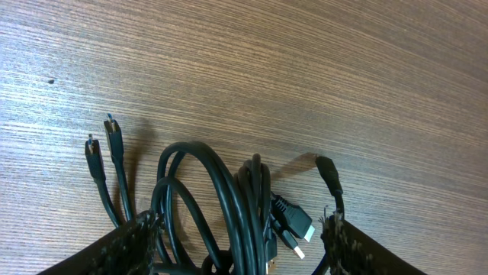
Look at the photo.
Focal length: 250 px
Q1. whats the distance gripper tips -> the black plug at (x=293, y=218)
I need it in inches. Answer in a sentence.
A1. Measured at the fingertips, my distance to the black plug at (x=293, y=218) is 5.1 inches.

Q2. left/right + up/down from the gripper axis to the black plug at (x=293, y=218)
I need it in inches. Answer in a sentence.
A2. To line the gripper up with the black plug at (x=293, y=218) in its own frame, it should move 1.7 inches right and 3.2 inches down.

